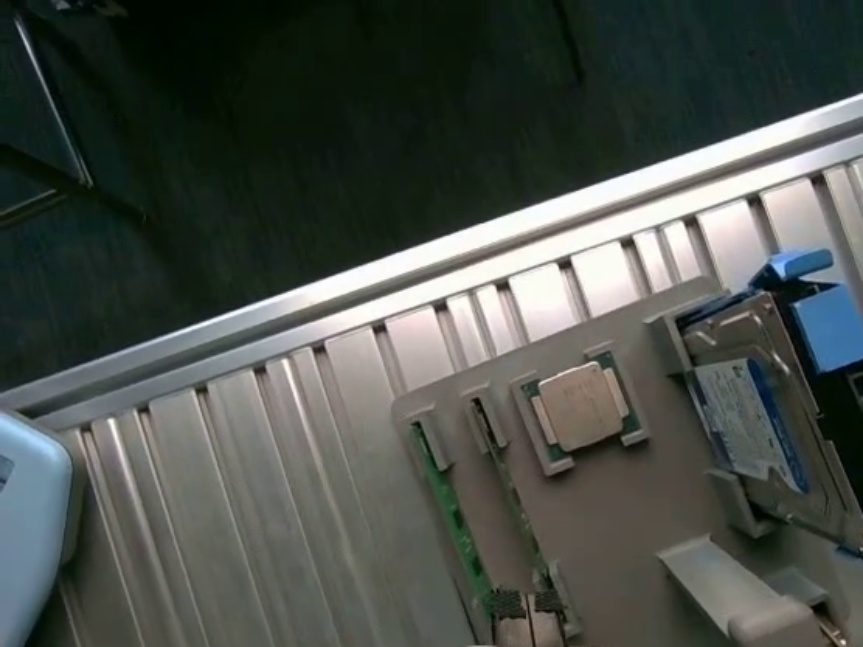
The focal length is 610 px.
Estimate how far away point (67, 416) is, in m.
0.381
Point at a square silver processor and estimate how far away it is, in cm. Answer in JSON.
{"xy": [581, 410], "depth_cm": 34.7}
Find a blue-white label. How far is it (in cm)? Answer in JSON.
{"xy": [733, 396], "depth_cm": 28.3}
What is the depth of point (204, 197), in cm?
126.2
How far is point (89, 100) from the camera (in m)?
1.291
